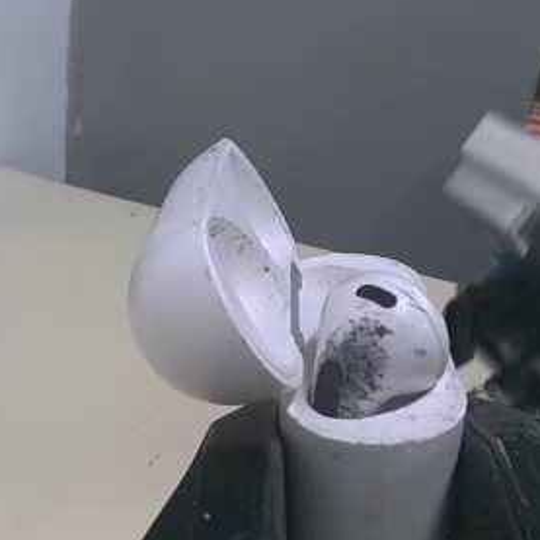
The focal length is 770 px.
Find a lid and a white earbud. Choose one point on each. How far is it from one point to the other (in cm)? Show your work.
Lid: at (213, 289), depth: about 7.6 cm
White earbud: at (383, 344), depth: about 8.2 cm
Difference across the image: about 1.8 cm
Depth difference = 8.2 - 7.6 = 0.6 cm
Total distance = sqrt(difference across the image^2 + depth difference^2) = sqrt(1.8^2 + 0.6^2) = 1.9 cm
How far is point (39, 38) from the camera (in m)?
0.784
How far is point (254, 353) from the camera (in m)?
0.078
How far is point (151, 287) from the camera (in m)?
0.079
